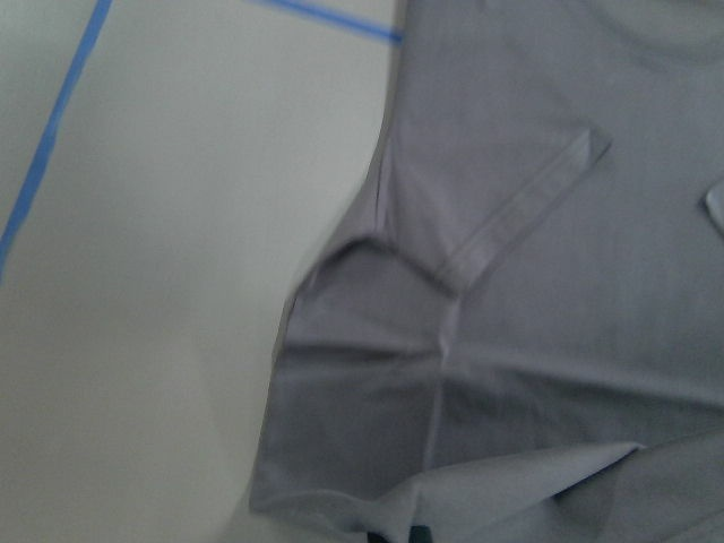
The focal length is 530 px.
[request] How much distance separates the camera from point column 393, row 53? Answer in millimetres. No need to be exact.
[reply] 381 millimeters.
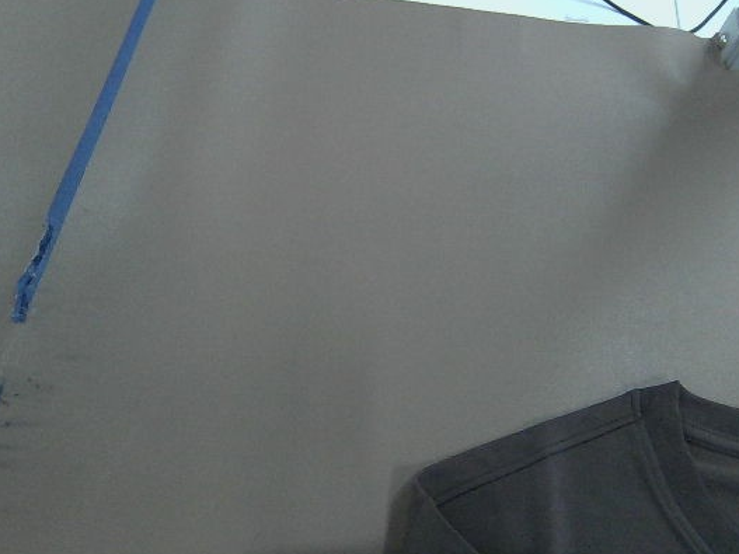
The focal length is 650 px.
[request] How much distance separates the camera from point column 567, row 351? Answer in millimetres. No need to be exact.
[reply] 320 millimeters.
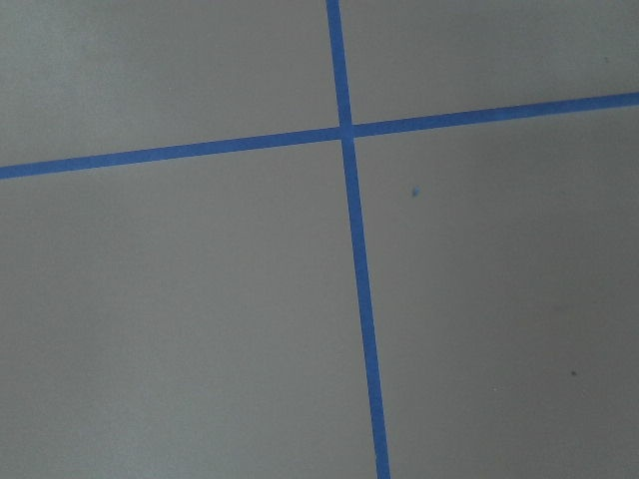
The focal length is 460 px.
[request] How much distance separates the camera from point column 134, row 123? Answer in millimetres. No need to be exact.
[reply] 371 millimeters.
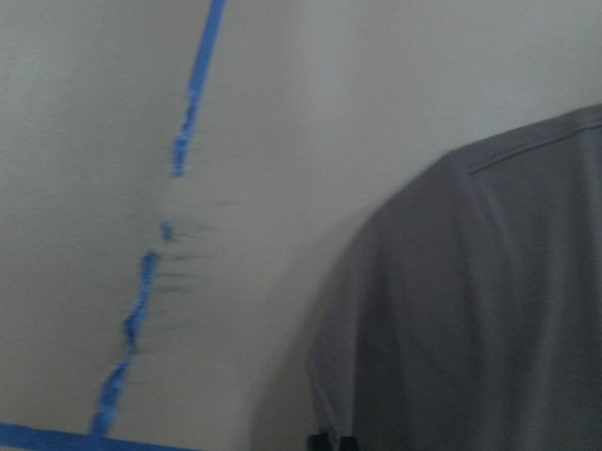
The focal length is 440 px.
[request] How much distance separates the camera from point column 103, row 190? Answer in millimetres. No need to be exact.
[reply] 252 millimeters.
